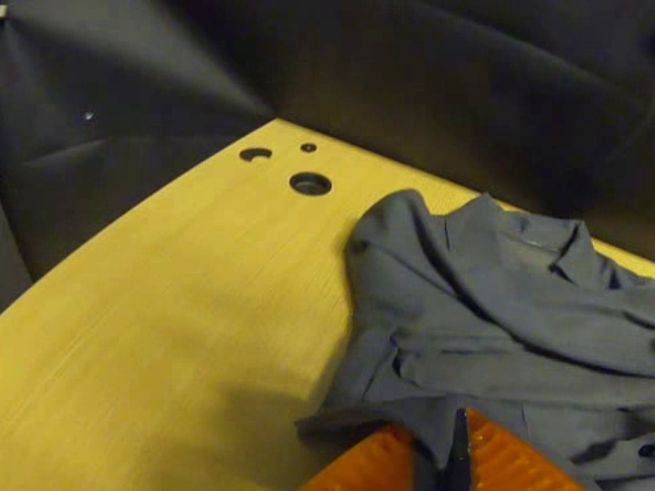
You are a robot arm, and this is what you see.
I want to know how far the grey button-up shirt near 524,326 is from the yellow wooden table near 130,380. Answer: That's roughly 336 millimetres.
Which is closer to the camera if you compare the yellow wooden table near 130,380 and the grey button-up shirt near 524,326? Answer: The yellow wooden table is nearer the lens.
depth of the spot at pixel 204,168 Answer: Roughly 532 millimetres.
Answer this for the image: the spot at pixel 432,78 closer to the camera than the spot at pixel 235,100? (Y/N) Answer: Y.
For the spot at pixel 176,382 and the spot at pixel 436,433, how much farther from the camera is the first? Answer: 180 millimetres more distance.
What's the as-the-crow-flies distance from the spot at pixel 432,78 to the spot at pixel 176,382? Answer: About 433 millimetres, straight-line.
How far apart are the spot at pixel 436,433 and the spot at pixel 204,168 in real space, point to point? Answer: Estimated: 493 millimetres.
